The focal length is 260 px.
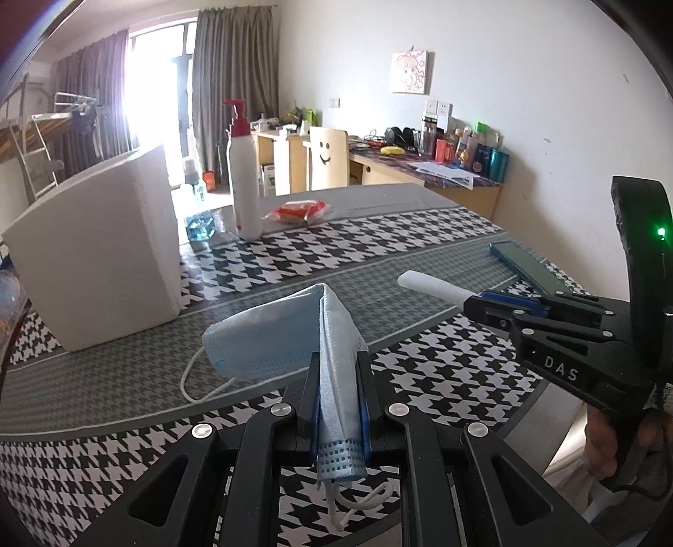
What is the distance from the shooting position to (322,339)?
10.2 cm

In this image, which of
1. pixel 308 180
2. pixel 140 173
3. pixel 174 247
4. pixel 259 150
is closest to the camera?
pixel 140 173

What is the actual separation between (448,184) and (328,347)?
2.563 ft

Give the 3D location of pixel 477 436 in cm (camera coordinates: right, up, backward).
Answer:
(4.1, -4.3, -6.0)

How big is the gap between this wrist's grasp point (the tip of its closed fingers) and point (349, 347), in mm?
28

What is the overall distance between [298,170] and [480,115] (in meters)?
1.231

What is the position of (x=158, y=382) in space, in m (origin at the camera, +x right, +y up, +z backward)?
(-0.145, -0.072, -0.163)

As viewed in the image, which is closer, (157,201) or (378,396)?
(378,396)

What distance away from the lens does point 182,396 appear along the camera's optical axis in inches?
6.25

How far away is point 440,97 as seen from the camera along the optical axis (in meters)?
0.991

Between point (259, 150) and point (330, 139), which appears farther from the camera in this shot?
point (259, 150)

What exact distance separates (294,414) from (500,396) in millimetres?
180

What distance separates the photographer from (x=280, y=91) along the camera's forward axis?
2595 mm

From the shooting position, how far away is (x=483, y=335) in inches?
8.84

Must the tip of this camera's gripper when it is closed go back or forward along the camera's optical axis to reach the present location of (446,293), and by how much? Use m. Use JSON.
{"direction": "forward", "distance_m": 0.059}

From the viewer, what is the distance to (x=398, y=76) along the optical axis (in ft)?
3.700

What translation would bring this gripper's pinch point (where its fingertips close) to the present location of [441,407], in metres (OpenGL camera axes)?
(0.076, -0.049, -0.037)

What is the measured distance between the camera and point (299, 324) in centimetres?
12.6

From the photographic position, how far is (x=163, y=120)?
88.13 inches

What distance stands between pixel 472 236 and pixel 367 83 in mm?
1679

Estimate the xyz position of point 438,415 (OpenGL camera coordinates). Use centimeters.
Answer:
(7.2, -8.8, -16.2)

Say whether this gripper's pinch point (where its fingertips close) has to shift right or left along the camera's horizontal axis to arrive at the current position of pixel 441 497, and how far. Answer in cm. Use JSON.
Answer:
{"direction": "right", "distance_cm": 2.4}

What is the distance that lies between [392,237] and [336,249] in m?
0.093

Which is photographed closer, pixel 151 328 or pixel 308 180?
pixel 151 328

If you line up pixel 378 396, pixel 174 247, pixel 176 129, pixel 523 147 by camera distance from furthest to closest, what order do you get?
pixel 176 129 → pixel 523 147 → pixel 174 247 → pixel 378 396

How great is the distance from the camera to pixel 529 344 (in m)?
0.100

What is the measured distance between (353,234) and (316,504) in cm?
32.7
